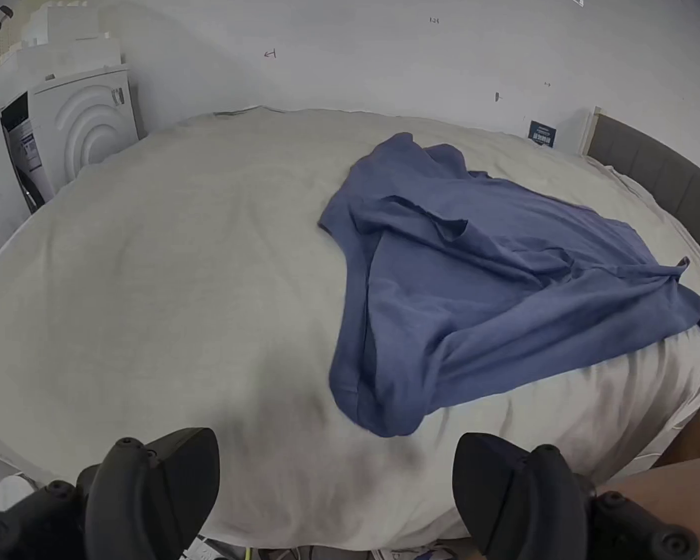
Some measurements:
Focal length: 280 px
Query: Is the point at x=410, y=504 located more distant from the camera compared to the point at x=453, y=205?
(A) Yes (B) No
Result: B
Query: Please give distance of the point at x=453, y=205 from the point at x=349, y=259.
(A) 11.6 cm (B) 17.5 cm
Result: B
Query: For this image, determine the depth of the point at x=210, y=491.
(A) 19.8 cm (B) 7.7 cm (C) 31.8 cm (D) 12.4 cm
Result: B
